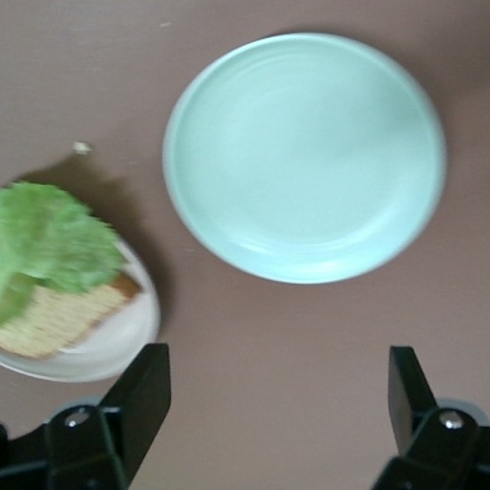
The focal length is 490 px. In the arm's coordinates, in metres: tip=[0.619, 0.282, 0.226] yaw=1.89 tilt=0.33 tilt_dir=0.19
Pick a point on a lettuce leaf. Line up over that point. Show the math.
Lettuce leaf: at (27, 236)
Where the gripper would land: (310, 138)
Offset right in the image ≈ -0.211 m
Offset up in the image ≈ -0.062 m
Image right, in the arm's axes = (cos(yaw), sin(yaw)) = (cos(1.89), sin(1.89)) = (-0.314, 0.949)
Image up, in the arm's axes = (-sin(yaw), cos(yaw)) = (-0.949, -0.314)
Move = offset right × image right + offset up × image up = -0.211 × (-0.314, 0.949) + (-0.062) × (-0.949, -0.314) = (0.125, -0.181) m
Goal = tip + move = (0.619, 0.282) + (0.125, -0.181) = (0.744, 0.101) m
Length of the move = √(0.125² + (-0.181)²) = 0.220 m
Lined up to begin with (within 0.02 m)? 0.220 ≥ 0.02, so no
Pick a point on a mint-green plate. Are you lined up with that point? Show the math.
Mint-green plate: at (305, 157)
Where the gripper would land: (310, 138)
Offset right in the image ≈ -0.003 m
Offset up in the image ≈ -0.016 m
Image right, in the arm's axes = (cos(yaw), sin(yaw)) = (cos(1.89), sin(1.89)) = (-0.314, 0.949)
Image up, in the arm's axes = (-sin(yaw), cos(yaw)) = (-0.949, -0.314)
Move = offset right × image right + offset up × image up = -0.003 × (-0.314, 0.949) + (-0.016) × (-0.949, -0.314) = (0.016, 0.002) m
Goal = tip + move = (0.619, 0.282) + (0.016, 0.002) = (0.635, 0.284) m
Length of the move = √(0.016² + 0.002²) = 0.016 m
Lined up (within 0.02 m)? 0.016 < 0.02, so yes
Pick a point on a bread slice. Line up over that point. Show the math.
Bread slice: at (57, 319)
Where the gripper would land: (310, 138)
Offset right in the image ≈ -0.228 m
Offset up in the image ≈ -0.166 m
Image right, in the arm's axes = (cos(yaw), sin(yaw)) = (cos(1.89), sin(1.89)) = (-0.314, 0.949)
Image up, in the arm's axes = (-sin(yaw), cos(yaw)) = (-0.949, -0.314)
Move = offset right × image right + offset up × image up = -0.228 × (-0.314, 0.949) + (-0.166) × (-0.949, -0.314) = (0.229, -0.164) m
Goal = tip + move = (0.619, 0.282) + (0.229, -0.164) = (0.848, 0.118) m
Length of the move = √(0.229² + (-0.164)²) = 0.282 m
Lined up to begin with (within 0.02 m)? 0.282 ≥ 0.02, so no
